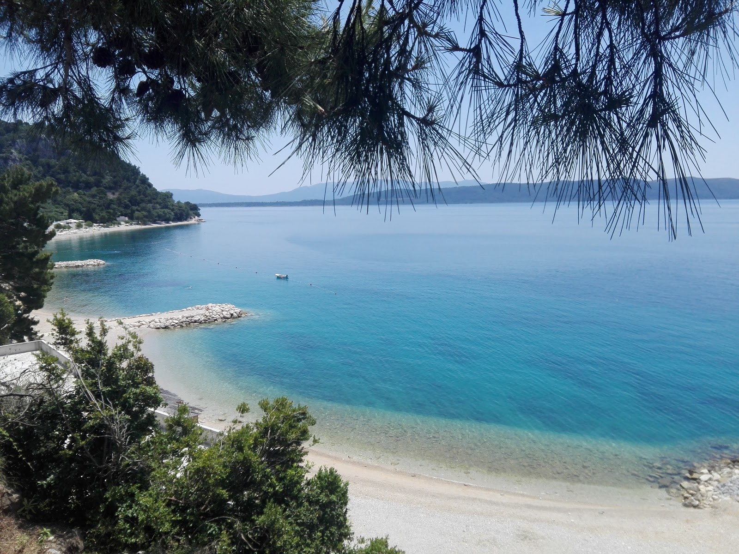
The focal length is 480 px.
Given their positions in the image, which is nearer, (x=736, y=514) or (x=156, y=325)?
(x=736, y=514)

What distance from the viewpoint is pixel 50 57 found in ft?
8.30

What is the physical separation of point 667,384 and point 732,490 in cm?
723

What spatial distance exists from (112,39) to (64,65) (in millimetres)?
485

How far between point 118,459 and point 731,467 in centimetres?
1280

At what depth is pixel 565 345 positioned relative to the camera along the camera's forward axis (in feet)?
67.6

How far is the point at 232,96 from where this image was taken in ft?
7.38

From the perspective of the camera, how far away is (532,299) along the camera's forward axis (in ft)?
93.1

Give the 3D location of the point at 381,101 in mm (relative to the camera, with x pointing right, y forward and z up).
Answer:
(42, 1732, 628)

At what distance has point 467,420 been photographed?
547 inches

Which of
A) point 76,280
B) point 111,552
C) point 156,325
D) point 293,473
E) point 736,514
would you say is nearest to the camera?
point 111,552

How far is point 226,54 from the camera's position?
6.76ft

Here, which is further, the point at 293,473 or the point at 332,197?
the point at 293,473

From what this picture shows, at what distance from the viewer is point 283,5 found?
1960mm

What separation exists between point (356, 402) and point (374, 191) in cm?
1382

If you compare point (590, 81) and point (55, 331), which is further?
point (55, 331)

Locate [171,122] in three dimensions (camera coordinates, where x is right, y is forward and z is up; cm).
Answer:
(-108, 264, 84)

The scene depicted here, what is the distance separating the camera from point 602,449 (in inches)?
487

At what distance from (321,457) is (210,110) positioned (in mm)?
10272

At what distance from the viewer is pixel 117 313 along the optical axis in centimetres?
2375

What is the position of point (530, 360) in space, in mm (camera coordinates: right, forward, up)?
(6257, 18797, -3241)

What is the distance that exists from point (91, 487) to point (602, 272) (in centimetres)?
3786

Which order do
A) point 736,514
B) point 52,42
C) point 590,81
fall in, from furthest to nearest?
point 736,514, point 52,42, point 590,81
